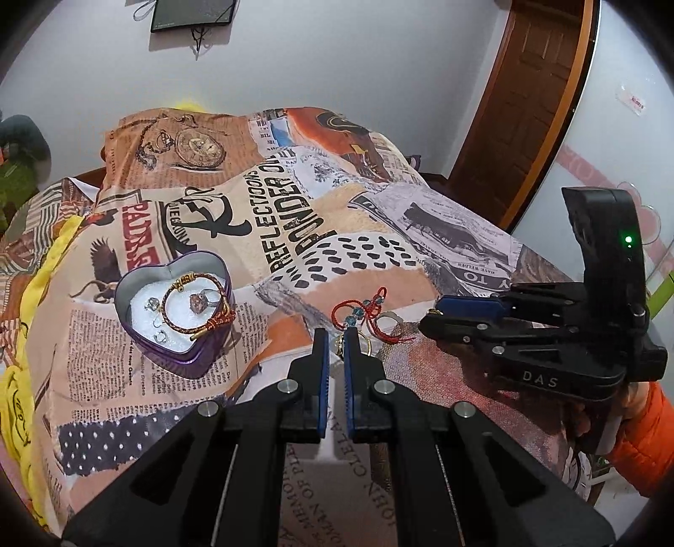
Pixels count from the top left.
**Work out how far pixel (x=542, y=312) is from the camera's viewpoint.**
144mm

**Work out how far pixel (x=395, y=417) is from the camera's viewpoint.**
65mm

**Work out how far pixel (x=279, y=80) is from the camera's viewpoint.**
1093mm

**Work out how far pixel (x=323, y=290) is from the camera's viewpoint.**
186mm

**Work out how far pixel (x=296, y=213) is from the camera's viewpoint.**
302mm

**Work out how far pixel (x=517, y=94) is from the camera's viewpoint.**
1232mm

